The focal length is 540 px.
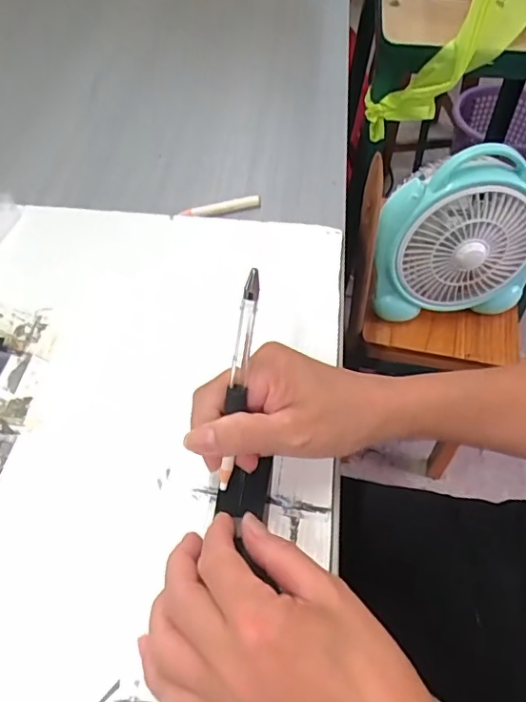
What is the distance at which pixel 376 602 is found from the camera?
0.49 meters

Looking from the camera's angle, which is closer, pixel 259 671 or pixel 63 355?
pixel 259 671

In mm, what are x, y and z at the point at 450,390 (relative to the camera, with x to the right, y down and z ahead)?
(115, 24, 332)

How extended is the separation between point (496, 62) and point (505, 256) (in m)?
0.23

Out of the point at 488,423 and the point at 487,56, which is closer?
the point at 488,423

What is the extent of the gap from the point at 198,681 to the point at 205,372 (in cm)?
20.4

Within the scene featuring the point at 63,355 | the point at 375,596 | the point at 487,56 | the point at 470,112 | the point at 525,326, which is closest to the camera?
the point at 63,355

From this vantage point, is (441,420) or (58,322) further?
(58,322)

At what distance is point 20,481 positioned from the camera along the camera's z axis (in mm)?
344

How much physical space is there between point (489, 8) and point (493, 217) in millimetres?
240

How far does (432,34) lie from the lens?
0.70 meters

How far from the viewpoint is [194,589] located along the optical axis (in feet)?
0.87

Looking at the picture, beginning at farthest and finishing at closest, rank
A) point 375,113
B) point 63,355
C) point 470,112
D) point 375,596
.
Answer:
1. point 470,112
2. point 375,113
3. point 375,596
4. point 63,355

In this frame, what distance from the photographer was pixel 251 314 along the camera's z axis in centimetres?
28.0

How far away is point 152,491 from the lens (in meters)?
0.34

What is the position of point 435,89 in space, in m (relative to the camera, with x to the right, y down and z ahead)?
(0.209, -0.316, 0.655)

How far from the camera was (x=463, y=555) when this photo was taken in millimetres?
473

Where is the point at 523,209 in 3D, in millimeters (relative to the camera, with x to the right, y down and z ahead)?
(325, -176, 676)

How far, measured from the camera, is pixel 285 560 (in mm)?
279

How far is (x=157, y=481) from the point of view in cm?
34.3

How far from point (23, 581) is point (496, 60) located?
71.5cm

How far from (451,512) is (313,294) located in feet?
0.76

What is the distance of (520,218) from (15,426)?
62.7 cm
